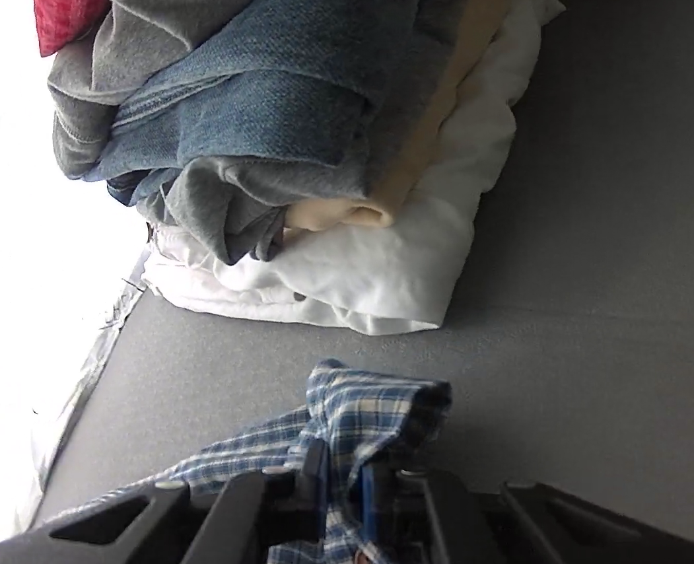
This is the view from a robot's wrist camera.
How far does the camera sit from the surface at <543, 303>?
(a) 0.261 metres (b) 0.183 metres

(b)

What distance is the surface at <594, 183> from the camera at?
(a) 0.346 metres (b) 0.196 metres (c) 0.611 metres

(b)

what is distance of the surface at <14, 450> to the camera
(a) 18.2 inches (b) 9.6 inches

(a)

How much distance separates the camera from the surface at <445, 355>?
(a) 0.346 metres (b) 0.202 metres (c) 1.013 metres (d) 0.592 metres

(b)

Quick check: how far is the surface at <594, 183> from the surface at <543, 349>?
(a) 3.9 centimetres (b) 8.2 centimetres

(b)

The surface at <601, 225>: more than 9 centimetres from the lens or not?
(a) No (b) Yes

(b)

